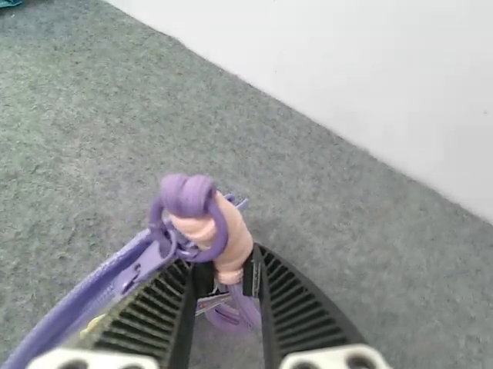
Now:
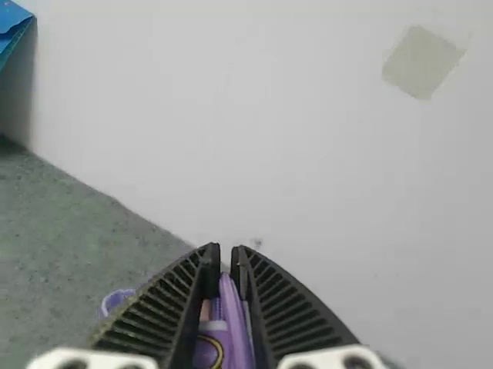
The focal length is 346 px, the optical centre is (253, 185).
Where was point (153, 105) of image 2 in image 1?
out of view
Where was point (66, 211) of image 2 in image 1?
[129, 53]
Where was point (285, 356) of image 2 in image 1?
on the gripper
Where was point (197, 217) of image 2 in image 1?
[266, 56]
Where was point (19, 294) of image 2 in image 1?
[99, 135]
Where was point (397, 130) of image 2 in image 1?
out of view
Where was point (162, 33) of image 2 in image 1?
out of view
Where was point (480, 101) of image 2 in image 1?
out of view
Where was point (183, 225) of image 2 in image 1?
[251, 67]
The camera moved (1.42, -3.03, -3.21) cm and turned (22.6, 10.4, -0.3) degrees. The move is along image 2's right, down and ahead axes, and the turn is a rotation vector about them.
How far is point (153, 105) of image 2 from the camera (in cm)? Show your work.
Same point in image 1: out of view, so can't triangulate
Depth ≈ 48.2 cm
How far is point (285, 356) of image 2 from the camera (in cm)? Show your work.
Same point in image 1: it moves with the camera, so can't triangulate
Depth ≈ 7.7 cm
